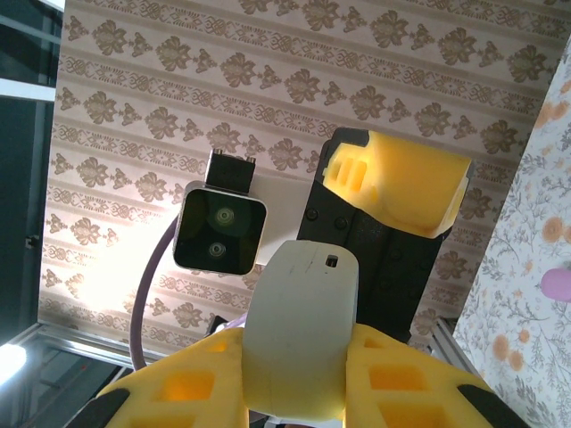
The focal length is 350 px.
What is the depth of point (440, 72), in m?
0.678
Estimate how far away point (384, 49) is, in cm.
67.7
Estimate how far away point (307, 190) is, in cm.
18.8
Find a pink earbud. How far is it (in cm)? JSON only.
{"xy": [556, 281], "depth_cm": 44.3}
